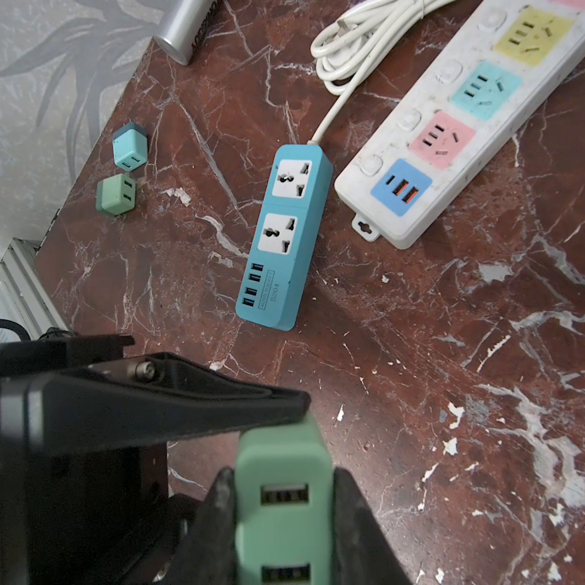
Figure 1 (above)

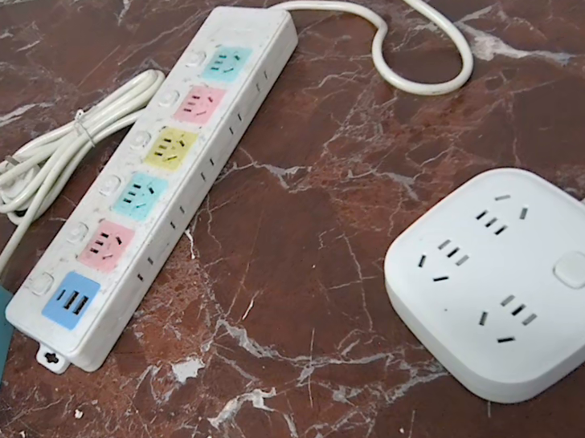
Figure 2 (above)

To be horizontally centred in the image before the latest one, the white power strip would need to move left.
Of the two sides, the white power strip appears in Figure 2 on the left.
